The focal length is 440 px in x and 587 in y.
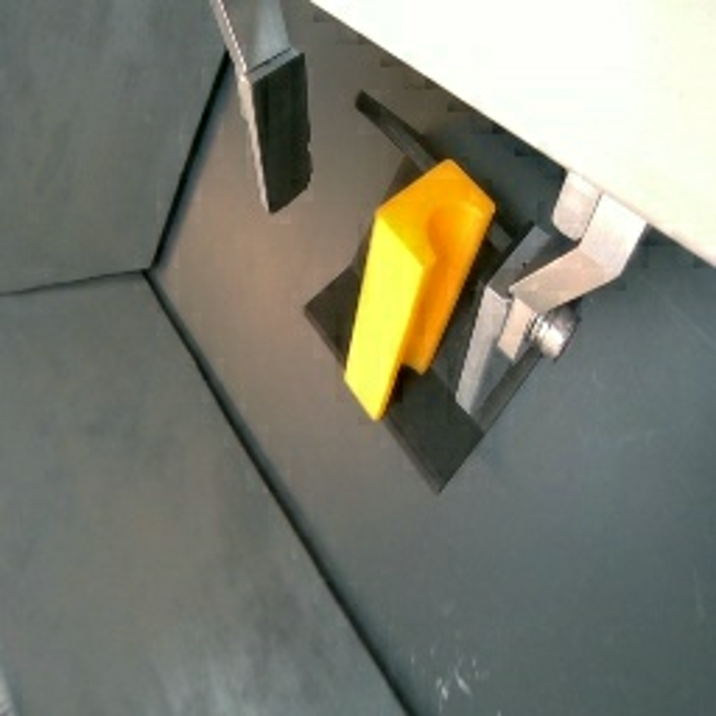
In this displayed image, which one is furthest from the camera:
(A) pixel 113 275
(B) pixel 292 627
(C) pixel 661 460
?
(A) pixel 113 275

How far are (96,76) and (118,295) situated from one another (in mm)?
142

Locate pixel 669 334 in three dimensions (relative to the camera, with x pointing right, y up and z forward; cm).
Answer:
(15.6, 0.9, 21.1)

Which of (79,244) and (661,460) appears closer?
(661,460)

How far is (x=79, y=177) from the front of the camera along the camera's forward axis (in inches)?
14.46

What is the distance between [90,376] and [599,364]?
390 mm

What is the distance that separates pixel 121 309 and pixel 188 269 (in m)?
0.075

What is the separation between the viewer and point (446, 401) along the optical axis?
0.262 meters

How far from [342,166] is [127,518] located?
259 millimetres

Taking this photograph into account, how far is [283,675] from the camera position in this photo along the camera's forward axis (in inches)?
11.91

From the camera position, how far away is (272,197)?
162mm

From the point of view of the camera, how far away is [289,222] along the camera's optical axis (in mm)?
325

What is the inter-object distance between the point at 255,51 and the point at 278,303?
8.21 inches

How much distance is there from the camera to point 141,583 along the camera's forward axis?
1.059ft

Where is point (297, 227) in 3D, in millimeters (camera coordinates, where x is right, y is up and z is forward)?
(-38, 72, 322)

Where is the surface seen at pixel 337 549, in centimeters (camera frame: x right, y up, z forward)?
(-1.0, -10.8, 32.8)

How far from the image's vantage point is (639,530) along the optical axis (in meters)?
0.224

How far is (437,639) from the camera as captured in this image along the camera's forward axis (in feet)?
0.951

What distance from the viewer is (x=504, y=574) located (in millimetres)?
263

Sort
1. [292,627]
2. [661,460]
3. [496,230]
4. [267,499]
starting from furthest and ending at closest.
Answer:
1. [267,499]
2. [292,627]
3. [661,460]
4. [496,230]

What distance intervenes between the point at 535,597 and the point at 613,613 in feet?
0.130

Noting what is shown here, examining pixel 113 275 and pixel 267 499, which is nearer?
pixel 267 499
